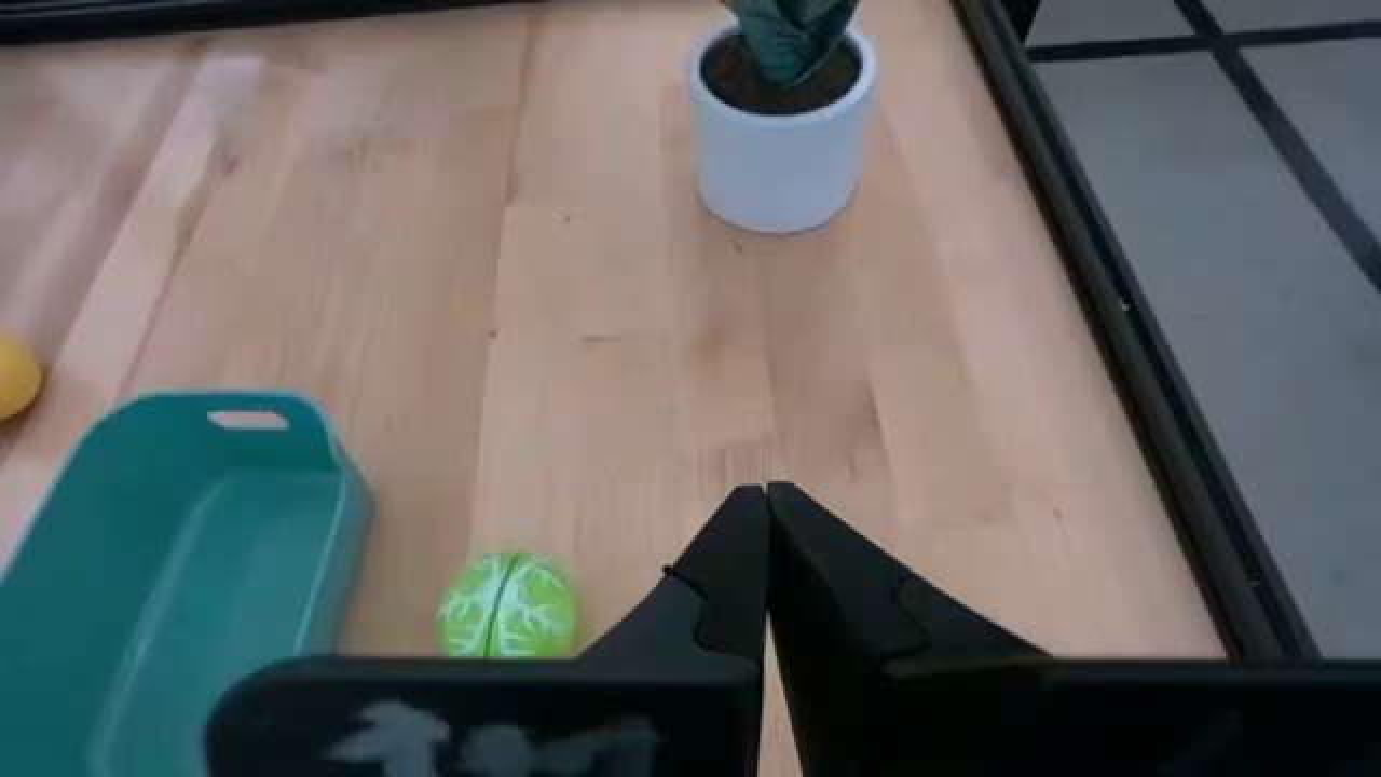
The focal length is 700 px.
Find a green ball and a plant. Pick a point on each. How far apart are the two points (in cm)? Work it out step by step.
Green ball: at (506, 616), depth ≈ 24.7 cm
Plant: at (788, 57), depth ≈ 31.9 cm
Offset across the image ≈ 25.7 cm
Depth offset = 31.9 - 24.7 = 7.2 cm
Distance = √(offset across the image² + depth offset²) = √(25.7² + 7.2²) = 26.7 cm
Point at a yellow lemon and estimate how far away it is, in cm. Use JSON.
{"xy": [22, 374], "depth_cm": 33.8}
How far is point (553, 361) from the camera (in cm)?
35.0
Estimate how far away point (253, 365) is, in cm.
35.8
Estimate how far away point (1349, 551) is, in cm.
108.0
